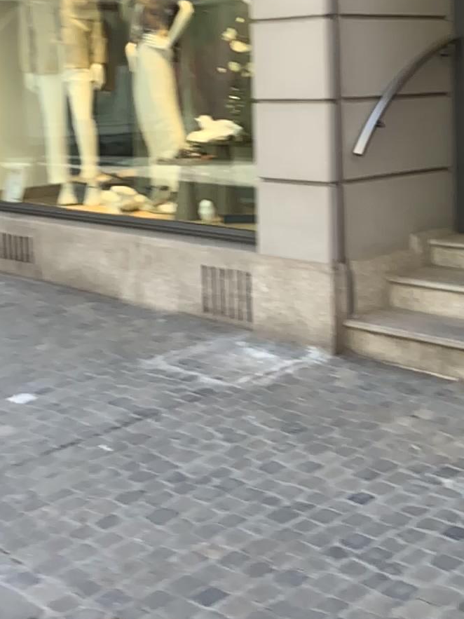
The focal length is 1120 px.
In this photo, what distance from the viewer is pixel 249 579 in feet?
11.1

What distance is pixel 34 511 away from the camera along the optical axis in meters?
3.94

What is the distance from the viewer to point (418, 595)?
323 centimetres

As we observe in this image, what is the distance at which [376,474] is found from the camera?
406 cm

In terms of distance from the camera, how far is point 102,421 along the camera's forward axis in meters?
4.73
